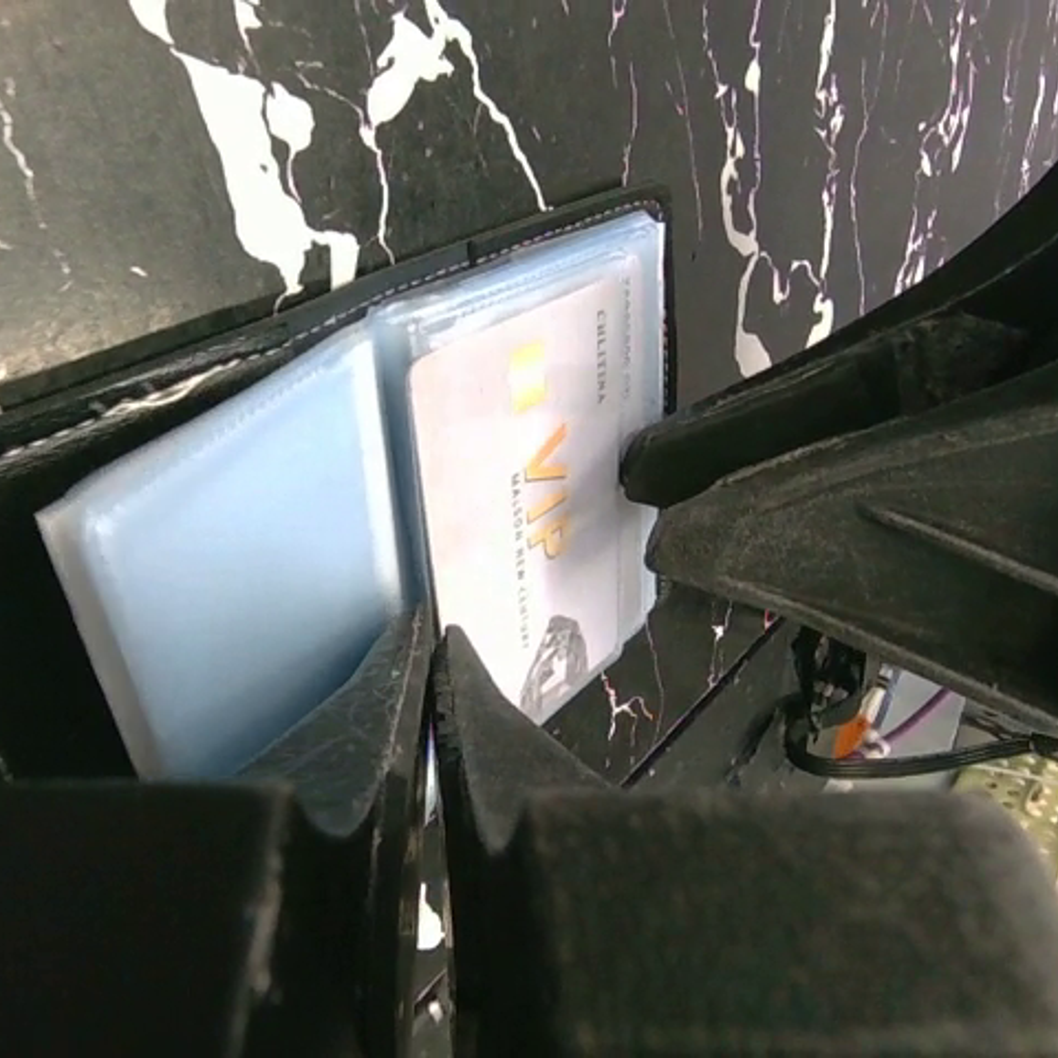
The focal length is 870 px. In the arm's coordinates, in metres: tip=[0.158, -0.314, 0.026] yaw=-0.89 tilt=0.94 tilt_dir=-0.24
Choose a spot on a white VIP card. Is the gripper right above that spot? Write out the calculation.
White VIP card: pixel (523, 397)
Spot straight below the gripper: (380, 622)
Offset right in the image: about 0.022 m
Offset up in the image: about 0.040 m
Image right, in the arm's axes = (cos(yaw), sin(yaw)) = (cos(-0.89), sin(-0.89)) = (0.629, -0.777)
Image up, in the arm's axes = (-sin(yaw), cos(yaw)) = (0.777, 0.629)
Move = offset right * image right + offset up * image up = 0.022 * (0.629, -0.777) + 0.040 * (0.777, 0.629) = (0.045, 0.008) m
Target = tip + move = (0.158, -0.314) + (0.045, 0.008) = (0.203, -0.306) m
Length of the move = sqrt(0.045^2 + 0.008^2) = 0.046 m
Lined up (within 0.02 m)? 0.046 >= 0.02, so no
